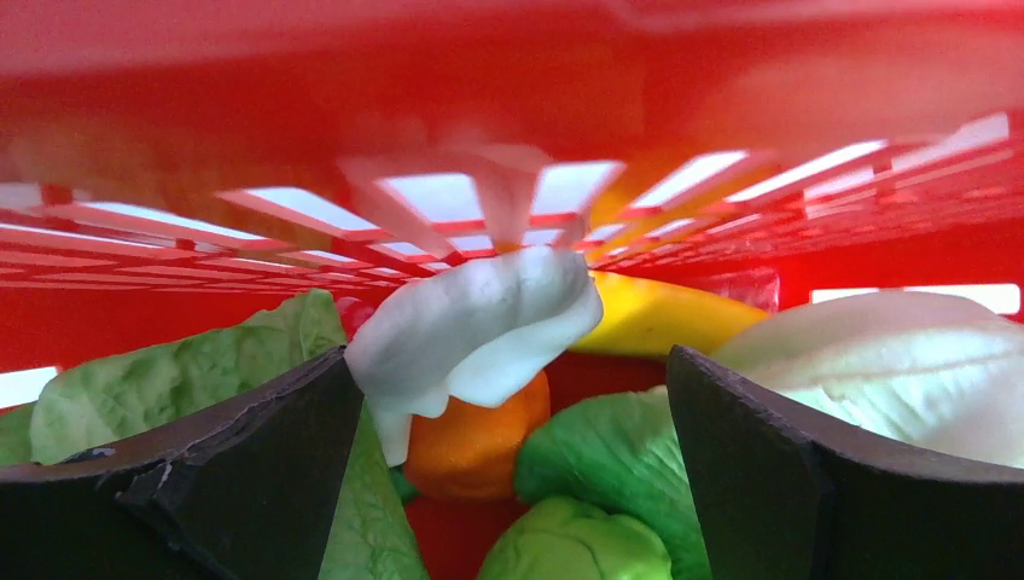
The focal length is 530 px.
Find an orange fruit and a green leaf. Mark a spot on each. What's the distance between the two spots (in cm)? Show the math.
Orange fruit: pixel (464, 444), depth ≈ 17.6 cm
Green leaf: pixel (599, 458), depth ≈ 16.3 cm
Gap across the image ≈ 4.3 cm
Depth gap = 17.6 - 16.3 = 1.3 cm
Straight-line distance = √(gap across the image² + depth gap²) = √(4.3² + 1.3²) = 4.5 cm
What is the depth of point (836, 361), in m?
0.135
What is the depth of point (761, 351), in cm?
16.3
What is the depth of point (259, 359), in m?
0.131
